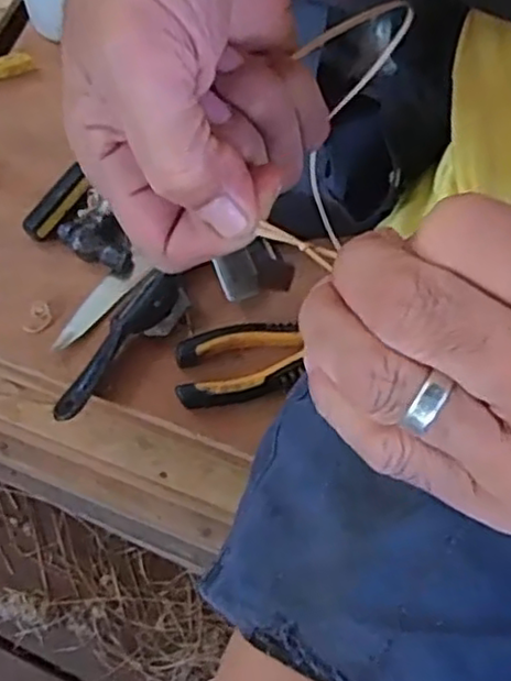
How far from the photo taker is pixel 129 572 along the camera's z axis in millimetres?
748

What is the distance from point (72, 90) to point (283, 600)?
0.807 ft

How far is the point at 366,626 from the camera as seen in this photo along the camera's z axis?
13.01 inches

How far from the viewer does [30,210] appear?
0.534m

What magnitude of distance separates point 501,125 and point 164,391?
0.920 feet

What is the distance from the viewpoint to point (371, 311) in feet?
0.596

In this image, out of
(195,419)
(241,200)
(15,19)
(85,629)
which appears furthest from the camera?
(85,629)

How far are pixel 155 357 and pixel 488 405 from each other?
0.346 m

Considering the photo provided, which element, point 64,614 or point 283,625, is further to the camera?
point 64,614

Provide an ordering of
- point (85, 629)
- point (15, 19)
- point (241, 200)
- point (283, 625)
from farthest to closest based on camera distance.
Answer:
point (85, 629) → point (15, 19) → point (283, 625) → point (241, 200)

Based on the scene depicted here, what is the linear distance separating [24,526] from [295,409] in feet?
1.489

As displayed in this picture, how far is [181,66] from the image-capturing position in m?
0.201

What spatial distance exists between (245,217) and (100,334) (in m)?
0.307

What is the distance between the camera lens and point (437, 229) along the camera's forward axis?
0.582 feet

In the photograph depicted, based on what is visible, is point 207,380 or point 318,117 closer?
point 318,117

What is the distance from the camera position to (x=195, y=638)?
2.325ft

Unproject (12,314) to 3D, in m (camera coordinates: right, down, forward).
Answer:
(-0.177, -0.019, 0.512)

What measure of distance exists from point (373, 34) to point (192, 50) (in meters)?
0.259

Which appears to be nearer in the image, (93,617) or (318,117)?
(318,117)

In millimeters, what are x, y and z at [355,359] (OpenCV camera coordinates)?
(25, 5, 187)

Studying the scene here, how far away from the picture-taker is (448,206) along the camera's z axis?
0.177 meters

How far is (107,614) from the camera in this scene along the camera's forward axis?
721mm

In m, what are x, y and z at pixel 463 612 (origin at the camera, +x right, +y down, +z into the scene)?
(0.096, 0.127, 0.343)
